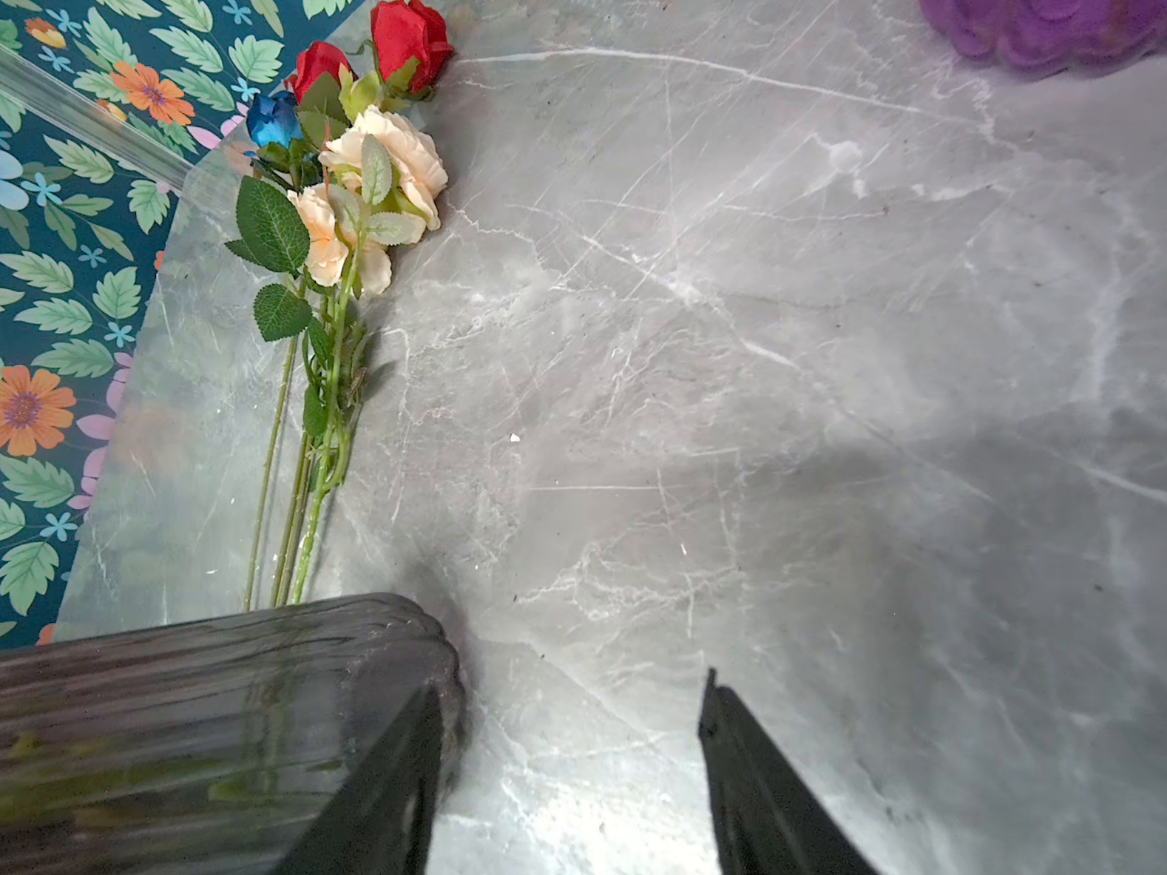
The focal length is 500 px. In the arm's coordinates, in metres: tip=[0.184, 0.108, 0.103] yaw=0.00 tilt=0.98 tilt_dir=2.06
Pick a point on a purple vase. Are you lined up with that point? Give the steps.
Purple vase: pixel (1040, 35)
Where the gripper would land, going straight down: (723, 674)
Gap right in the picture ≈ 0.123 m
Gap up in the picture ≈ 0.172 m
Picture right, in the arm's axes = (cos(yaw), sin(yaw)) = (cos(0.00), sin(0.00)) = (1.000, 0.000)
Picture up, in the arm's axes = (-sin(yaw), cos(yaw)) = (0.000, 1.000)
Move = gap right · picture right + gap up · picture up = 0.123 · (1.000, 0.000) + 0.172 · (0.000, 1.000) = (0.123, 0.172) m
Goal = tip + move = (0.184, 0.108) + (0.123, 0.172) = (0.307, 0.280) m
Distance to move = √(0.123² + 0.172²) = 0.211 m
Lined up (within 0.02 m)? 0.211 ≥ 0.02, so no
